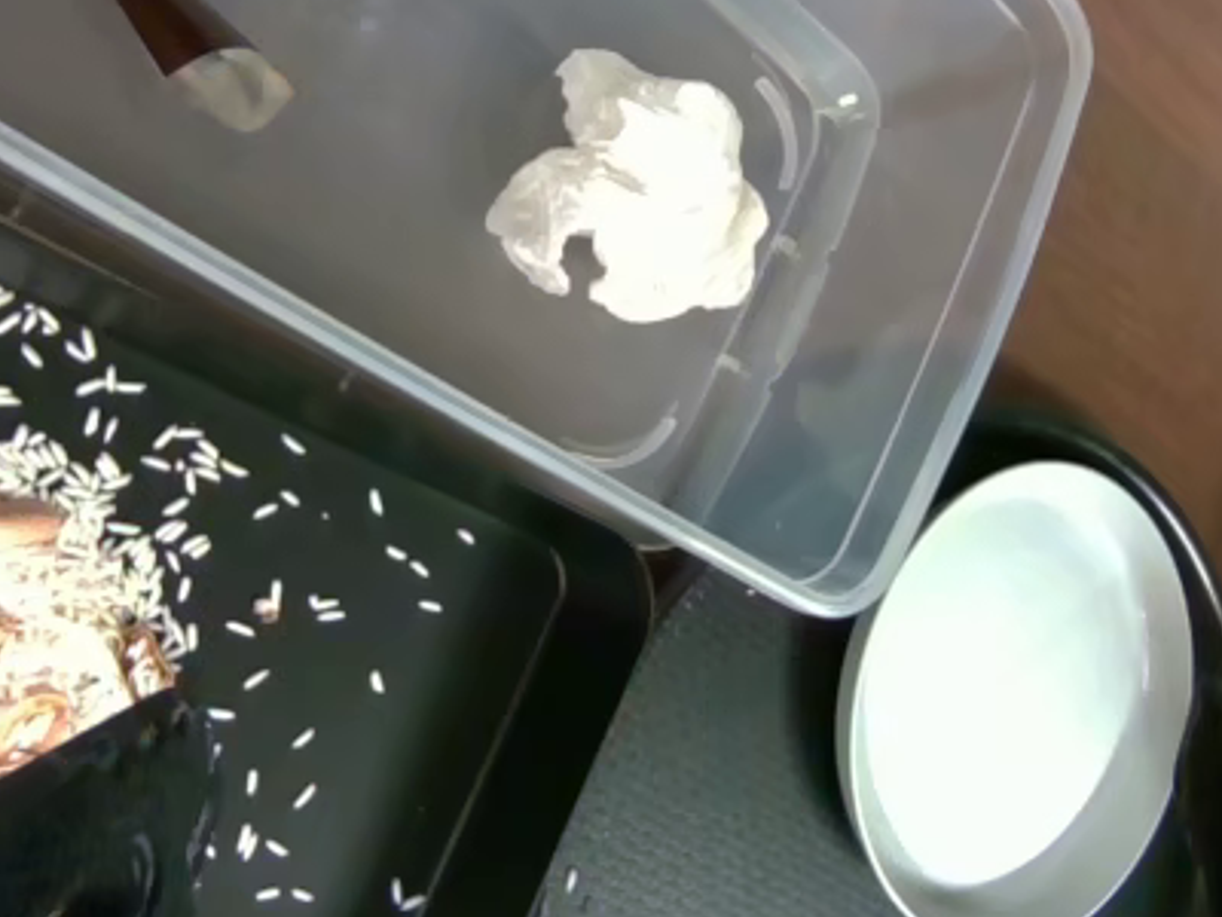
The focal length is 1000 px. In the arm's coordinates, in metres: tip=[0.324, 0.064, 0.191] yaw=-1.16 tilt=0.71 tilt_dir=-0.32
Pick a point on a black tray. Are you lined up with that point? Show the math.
Black tray: at (447, 762)
Spot straight below the gripper: (334, 537)
Gap right in the picture ≈ 0.033 m
Gap up in the picture ≈ -0.066 m
Picture right, in the arm's axes = (cos(yaw), sin(yaw)) = (cos(-1.16), sin(-1.16)) = (0.399, -0.917)
Picture up, in the arm's axes = (-sin(yaw), cos(yaw)) = (0.917, 0.399)
Move = gap right × picture right + gap up × picture up = 0.033 × (0.399, -0.917) + (-0.066) × (0.917, 0.399) = (-0.047, -0.057) m
New position = tip + move = (0.324, 0.064) + (-0.047, -0.057) = (0.277, 0.007) m
Distance to move = √((-0.047)² + (-0.057)²) = 0.074 m
Lined up (within 0.02 m)? 0.074 ≥ 0.02, so no
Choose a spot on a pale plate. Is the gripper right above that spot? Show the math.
Pale plate: at (1018, 661)
Spot straight below the gripper: (334, 537)
Gap right in the picture ≈ 0.267 m
Gap up in the picture ≈ -0.061 m
Picture right, in the arm's axes = (cos(yaw), sin(yaw)) = (cos(-1.16), sin(-1.16)) = (0.399, -0.917)
Picture up, in the arm's axes = (-sin(yaw), cos(yaw)) = (0.917, 0.399)
Move = gap right × picture right + gap up × picture up = 0.267 × (0.399, -0.917) + (-0.061) × (0.917, 0.399) = (0.051, -0.269) m
New position = tip + move = (0.324, 0.064) + (0.051, -0.269) = (0.375, -0.205) m
Distance to move = √(0.051² + (-0.269)²) = 0.274 m
Lined up (within 0.02 m)? 0.274 ≥ 0.02, so no
